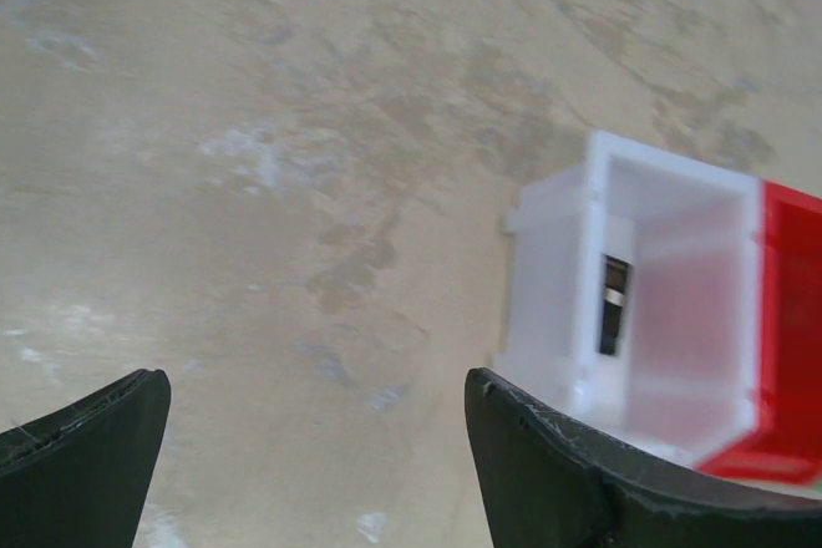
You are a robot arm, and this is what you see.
Operator: How far would the fingers have to move in a straight line to touch the white bin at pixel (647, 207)? In centimeters, please. Round it. Spell it out.
Robot: twenty-nine centimetres
